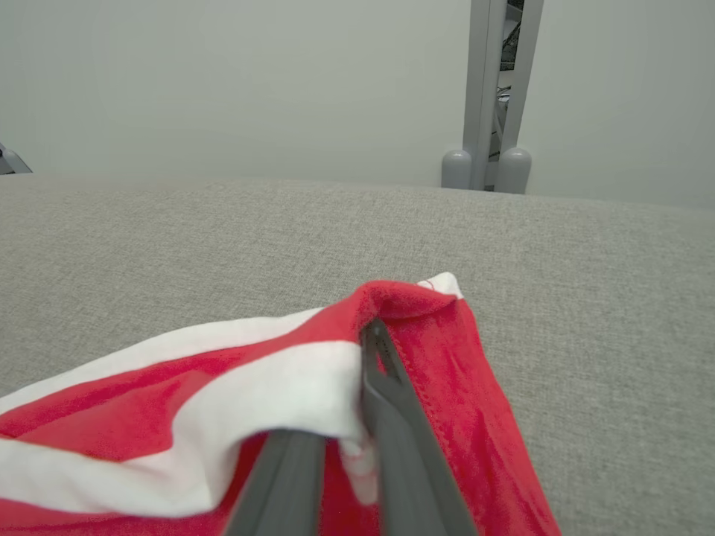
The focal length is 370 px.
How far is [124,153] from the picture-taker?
64.8cm

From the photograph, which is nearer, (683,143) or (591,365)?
(591,365)

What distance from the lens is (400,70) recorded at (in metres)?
0.42

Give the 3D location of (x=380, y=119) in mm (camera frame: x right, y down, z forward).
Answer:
(28, -188, 466)

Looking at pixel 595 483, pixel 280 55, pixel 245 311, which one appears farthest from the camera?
pixel 280 55

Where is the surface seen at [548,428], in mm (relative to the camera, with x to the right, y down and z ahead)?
(78, 66, 152)

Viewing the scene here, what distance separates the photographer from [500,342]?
0.602 feet

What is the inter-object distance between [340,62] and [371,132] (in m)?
0.09

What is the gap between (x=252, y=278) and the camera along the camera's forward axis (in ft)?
0.76

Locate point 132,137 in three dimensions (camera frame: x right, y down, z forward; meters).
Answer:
(-0.385, -0.224, 0.611)

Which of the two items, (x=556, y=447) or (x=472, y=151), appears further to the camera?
(x=472, y=151)

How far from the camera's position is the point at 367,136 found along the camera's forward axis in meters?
0.49

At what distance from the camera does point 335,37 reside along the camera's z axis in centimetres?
41.0

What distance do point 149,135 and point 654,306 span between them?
0.69 metres

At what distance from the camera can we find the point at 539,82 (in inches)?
15.52

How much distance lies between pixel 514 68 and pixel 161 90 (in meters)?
0.48

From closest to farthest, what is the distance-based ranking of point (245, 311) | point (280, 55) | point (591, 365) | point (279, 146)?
point (591, 365), point (245, 311), point (280, 55), point (279, 146)

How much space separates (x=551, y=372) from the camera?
0.558 ft

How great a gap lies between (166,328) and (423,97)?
0.38 meters

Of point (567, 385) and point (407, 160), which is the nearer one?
point (567, 385)

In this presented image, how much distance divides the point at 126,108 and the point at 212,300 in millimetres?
528

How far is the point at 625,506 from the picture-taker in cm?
13.0

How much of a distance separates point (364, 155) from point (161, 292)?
0.35m
